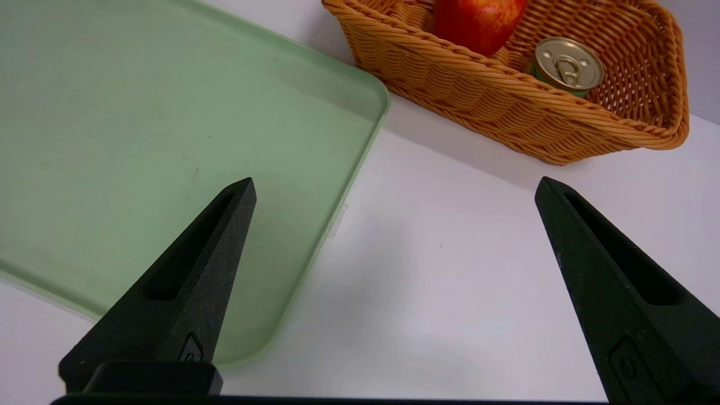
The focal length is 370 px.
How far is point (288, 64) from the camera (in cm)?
33.9
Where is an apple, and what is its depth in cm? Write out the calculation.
Position in the image: (476, 23)
Edges: (435, 28), (515, 28)
Size in pixels = 515 - 435 = 80 px
True size ~ 7.2 cm
Distance = focal length * true size / size in pixels = 370 * 7.2 / 80 = 33.3 cm
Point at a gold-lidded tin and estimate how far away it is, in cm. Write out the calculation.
Position in the image: (566, 66)
Edges: (535, 52), (602, 78)
Size in pixels = sqrt((602 - 535)**2 + (78 - 52)**2) = 72 px
True size ~ 6.5 cm
Distance = focal length * true size / size in pixels = 370 * 6.5 / 72 = 33.4 cm
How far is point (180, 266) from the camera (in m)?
0.083
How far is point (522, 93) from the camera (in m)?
0.257
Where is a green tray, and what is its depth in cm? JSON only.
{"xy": [166, 102], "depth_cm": 29.5}
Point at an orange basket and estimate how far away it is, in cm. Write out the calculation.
Position in the image: (561, 127)
Edges: (384, 82), (686, 82)
Size in pixels = 686 - 384 = 302 px
True size ~ 24.4 cm
Distance = focal length * true size / size in pixels = 370 * 24.4 / 302 = 29.9 cm
